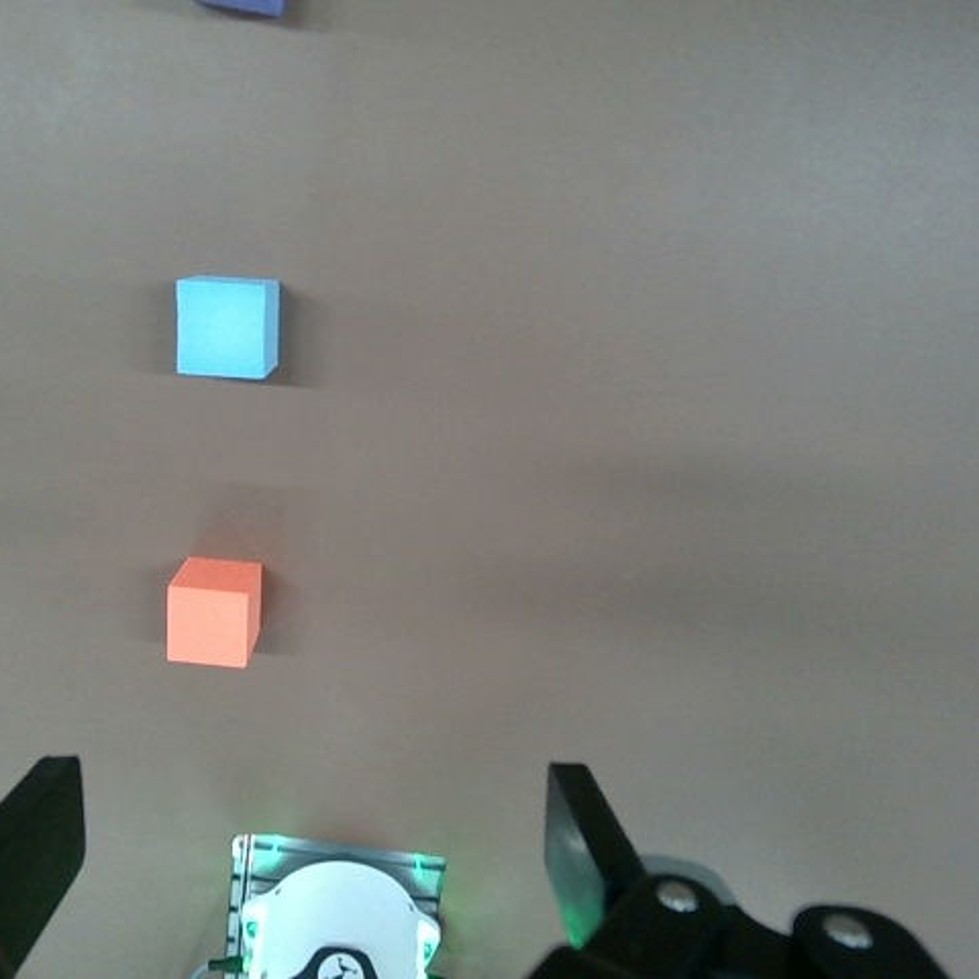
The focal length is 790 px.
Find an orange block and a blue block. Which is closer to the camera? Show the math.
Orange block: at (211, 614), depth: about 58.9 cm
Blue block: at (229, 329), depth: about 52.2 cm
Comparison: 52.2 < 58.9
Closer: blue block
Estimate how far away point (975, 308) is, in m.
0.56
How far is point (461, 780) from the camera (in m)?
0.70
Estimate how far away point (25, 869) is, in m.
0.12
